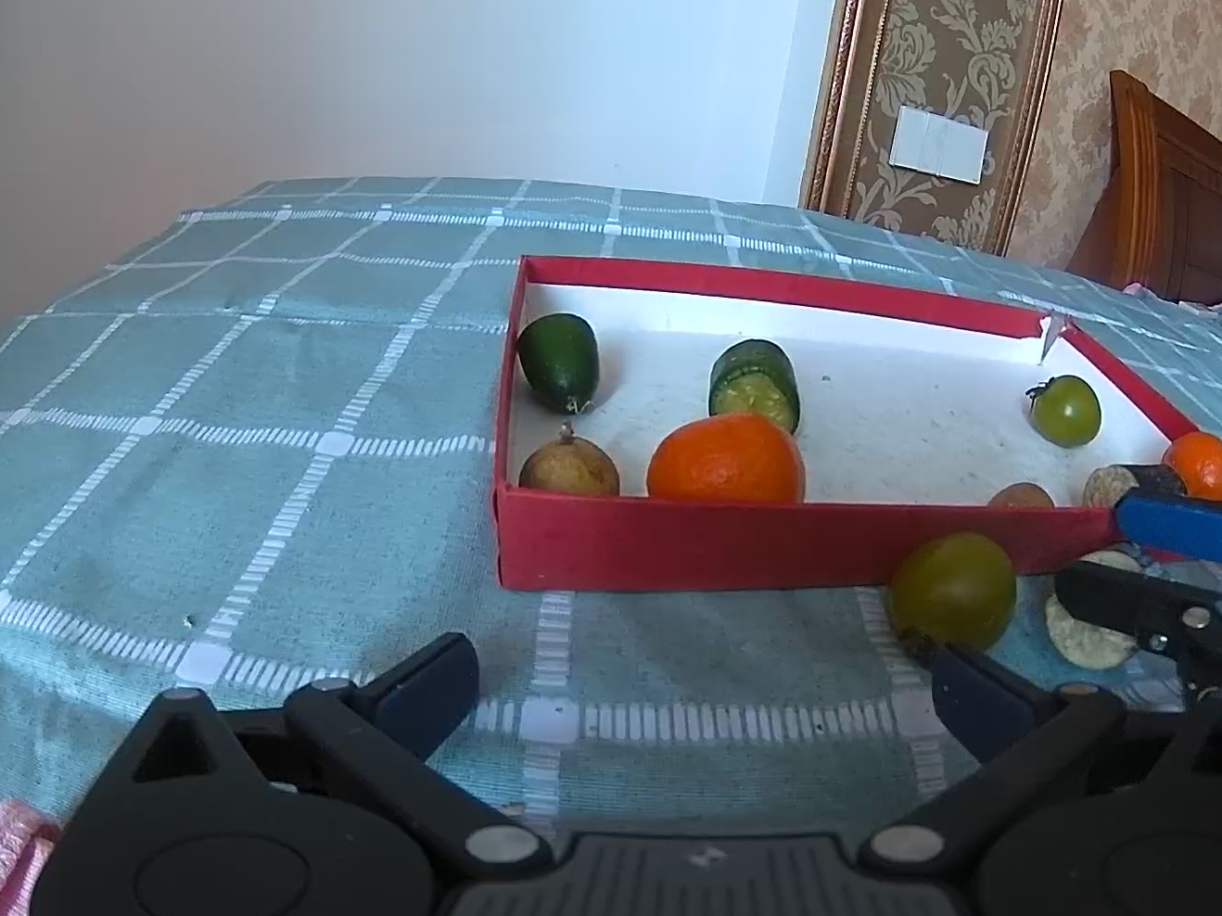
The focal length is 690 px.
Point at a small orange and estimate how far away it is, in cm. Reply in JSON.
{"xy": [721, 458], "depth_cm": 17.8}
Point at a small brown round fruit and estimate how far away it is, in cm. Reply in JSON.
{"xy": [566, 466], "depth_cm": 18.4}
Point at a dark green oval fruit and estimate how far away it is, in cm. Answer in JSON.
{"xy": [556, 345], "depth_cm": 24.6}
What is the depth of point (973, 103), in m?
0.860
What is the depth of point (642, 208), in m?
0.571
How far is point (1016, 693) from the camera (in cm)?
10.2
